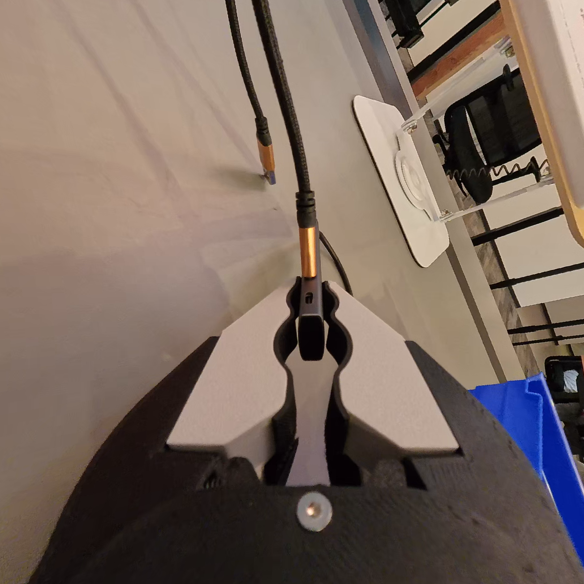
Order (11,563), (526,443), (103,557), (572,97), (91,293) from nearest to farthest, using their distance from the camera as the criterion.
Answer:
(103,557)
(11,563)
(91,293)
(526,443)
(572,97)

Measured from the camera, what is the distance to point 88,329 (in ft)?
0.41

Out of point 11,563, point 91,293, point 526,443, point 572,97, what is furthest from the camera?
point 572,97

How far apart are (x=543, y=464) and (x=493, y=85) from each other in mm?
2061

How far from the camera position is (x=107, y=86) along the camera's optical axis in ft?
0.53

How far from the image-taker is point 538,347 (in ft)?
14.95

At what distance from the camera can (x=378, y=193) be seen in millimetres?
341

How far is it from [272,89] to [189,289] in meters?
0.20

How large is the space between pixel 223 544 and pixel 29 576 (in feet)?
0.33

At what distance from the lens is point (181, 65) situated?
0.20m

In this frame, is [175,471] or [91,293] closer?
[175,471]

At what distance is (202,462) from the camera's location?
0.195ft

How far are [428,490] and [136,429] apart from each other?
0.209ft

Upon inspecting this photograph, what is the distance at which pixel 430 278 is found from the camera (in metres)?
0.39

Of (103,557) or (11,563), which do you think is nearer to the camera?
(103,557)

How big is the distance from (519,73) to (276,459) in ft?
7.45

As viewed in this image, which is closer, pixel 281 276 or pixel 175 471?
pixel 175 471

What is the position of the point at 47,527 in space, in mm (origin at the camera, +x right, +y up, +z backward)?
(-82, -80, -99)

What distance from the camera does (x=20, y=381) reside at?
10.6 centimetres

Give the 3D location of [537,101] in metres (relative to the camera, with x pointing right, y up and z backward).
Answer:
(0.236, 0.180, -0.274)

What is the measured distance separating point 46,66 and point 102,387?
5.61 inches

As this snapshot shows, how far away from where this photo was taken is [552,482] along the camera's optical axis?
0.24 meters

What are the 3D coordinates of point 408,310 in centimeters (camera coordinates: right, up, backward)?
(13.3, -2.2, -31.7)
